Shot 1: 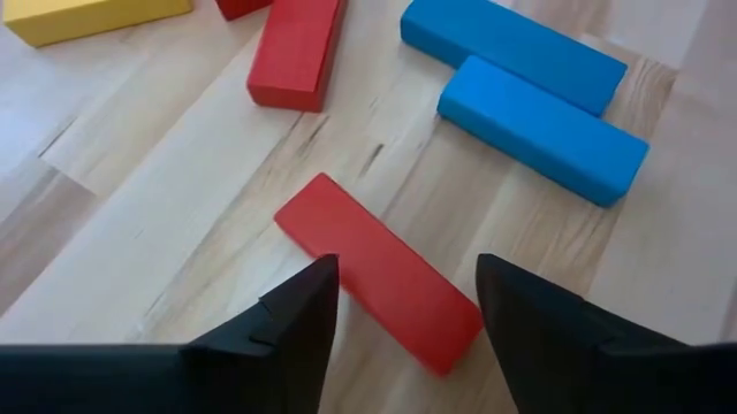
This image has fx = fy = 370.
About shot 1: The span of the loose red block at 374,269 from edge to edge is twenty-five millimetres.
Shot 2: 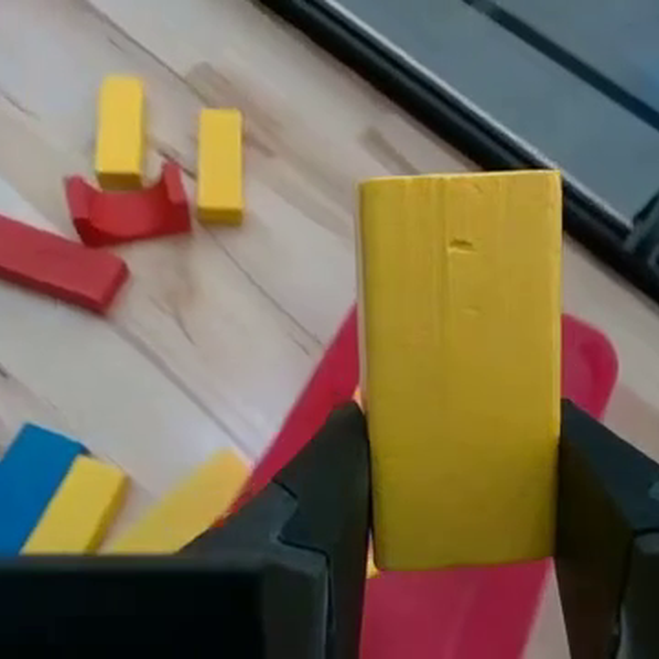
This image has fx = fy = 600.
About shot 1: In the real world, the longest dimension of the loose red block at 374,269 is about seventy-eight millimetres.
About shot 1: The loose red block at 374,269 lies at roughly one hundred twenty-five millimetres from the camera.
